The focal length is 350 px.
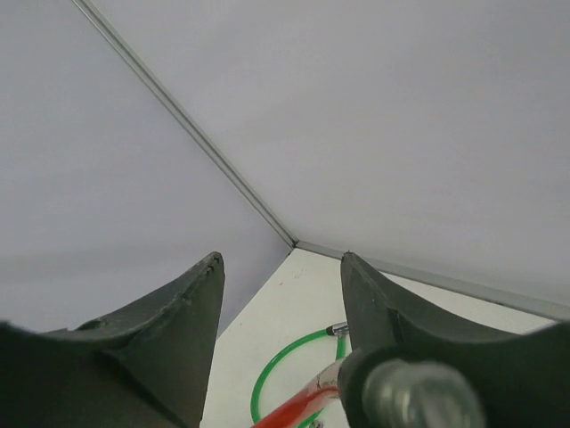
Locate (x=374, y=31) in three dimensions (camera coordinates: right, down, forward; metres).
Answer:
(0.094, -0.196, 0.365)

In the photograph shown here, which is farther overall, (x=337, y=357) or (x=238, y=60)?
(x=337, y=357)

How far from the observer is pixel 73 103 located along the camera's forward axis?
80.1 centimetres

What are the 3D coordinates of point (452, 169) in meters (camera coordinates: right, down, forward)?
(0.207, -0.058, 0.429)

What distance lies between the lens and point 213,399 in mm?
779

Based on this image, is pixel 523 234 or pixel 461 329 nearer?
pixel 461 329

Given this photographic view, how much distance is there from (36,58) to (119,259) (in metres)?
0.493

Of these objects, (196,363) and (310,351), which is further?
(310,351)

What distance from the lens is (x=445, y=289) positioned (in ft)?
2.002

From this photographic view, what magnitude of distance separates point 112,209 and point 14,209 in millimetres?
197

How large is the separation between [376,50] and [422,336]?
0.387m

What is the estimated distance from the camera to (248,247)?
1.060m

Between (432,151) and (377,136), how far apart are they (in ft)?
0.265

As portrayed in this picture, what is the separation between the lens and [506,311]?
20.22 inches

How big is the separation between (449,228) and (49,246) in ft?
2.794

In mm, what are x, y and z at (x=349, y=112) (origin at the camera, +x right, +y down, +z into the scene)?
(89, -145, 485)

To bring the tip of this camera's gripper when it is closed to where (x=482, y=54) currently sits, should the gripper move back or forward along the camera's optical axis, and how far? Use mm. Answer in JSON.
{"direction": "forward", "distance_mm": 157}

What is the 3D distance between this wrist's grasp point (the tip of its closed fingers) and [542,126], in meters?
0.306

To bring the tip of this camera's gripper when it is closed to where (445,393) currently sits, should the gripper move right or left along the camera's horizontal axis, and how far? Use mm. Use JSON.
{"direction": "right", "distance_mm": 28}

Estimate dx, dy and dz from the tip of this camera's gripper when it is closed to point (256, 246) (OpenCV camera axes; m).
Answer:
(-0.089, 0.075, 0.925)

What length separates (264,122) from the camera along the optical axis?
672mm

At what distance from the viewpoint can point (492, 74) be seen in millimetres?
313

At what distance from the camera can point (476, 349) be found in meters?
0.045

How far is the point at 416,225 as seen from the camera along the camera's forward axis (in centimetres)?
57.3

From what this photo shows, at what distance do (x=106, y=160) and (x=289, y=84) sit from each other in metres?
0.552

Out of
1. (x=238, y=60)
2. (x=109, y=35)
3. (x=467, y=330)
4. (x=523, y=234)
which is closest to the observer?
(x=467, y=330)

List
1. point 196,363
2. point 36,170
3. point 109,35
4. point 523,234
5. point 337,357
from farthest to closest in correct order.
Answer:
point 109,35 > point 36,170 > point 337,357 > point 523,234 > point 196,363
